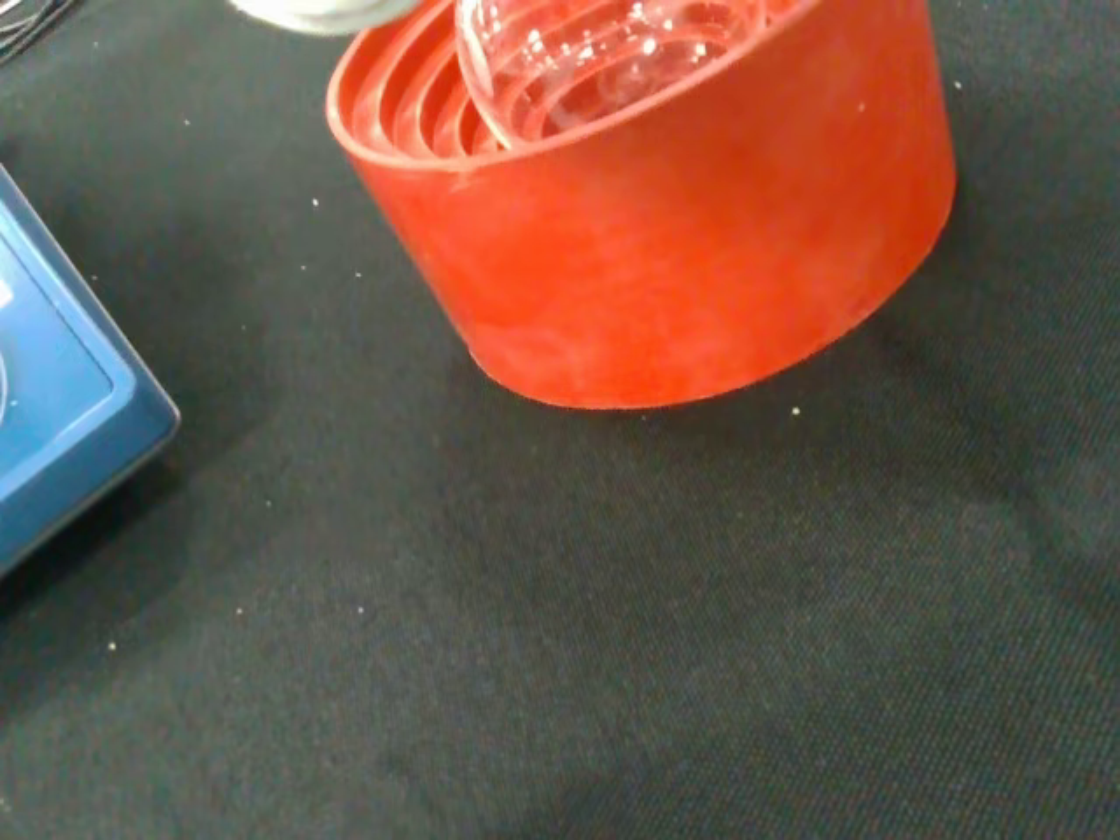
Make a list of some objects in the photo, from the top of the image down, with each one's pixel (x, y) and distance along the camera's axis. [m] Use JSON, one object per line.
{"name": "red plastic flask stand", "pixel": [711, 235], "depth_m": 0.146}
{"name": "blue device", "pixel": [81, 412], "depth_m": 0.186}

